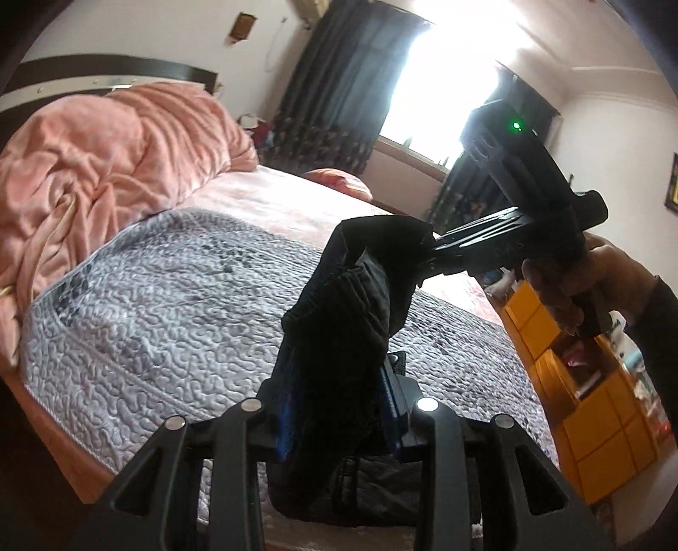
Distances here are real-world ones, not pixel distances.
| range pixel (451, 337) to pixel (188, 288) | 27.8 inches |
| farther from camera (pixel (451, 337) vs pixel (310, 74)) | pixel (310, 74) |
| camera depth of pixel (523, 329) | 77.9 inches |
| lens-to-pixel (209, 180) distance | 39.4 inches |
